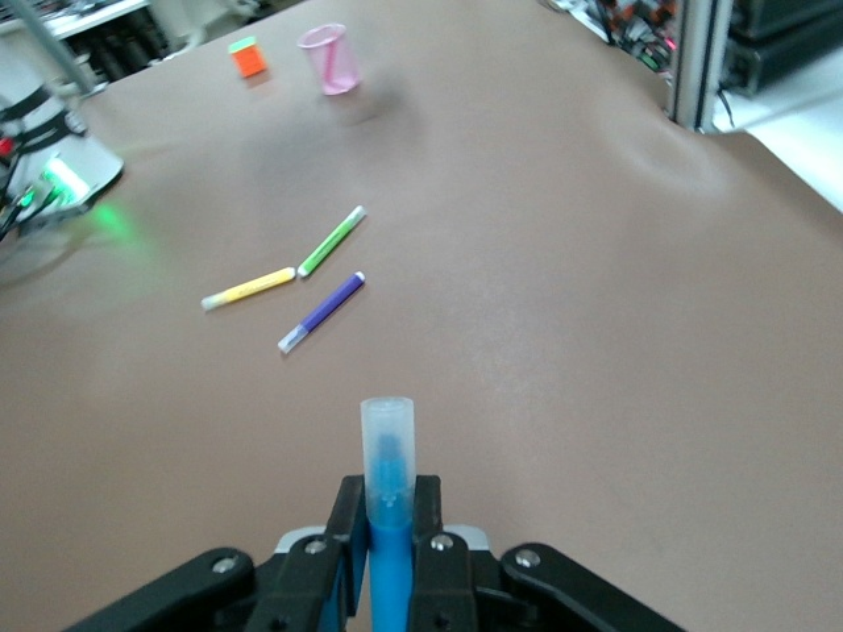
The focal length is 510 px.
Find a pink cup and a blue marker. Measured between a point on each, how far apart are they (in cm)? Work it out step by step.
Pink cup: at (323, 42), depth ≈ 93.0 cm
Blue marker: at (356, 282), depth ≈ 62.1 cm
Gap in the image plane ≈ 47.4 cm
Depth gap = 93.0 - 62.1 = 30.9 cm
Straight-line distance = √(gap in the image plane² + depth gap²) = √(47.4² + 30.9²) = 56.6 cm
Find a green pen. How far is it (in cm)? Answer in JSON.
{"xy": [358, 213], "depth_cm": 71.2}
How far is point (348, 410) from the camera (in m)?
0.52
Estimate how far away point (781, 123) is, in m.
0.61
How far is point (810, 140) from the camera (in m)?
0.58
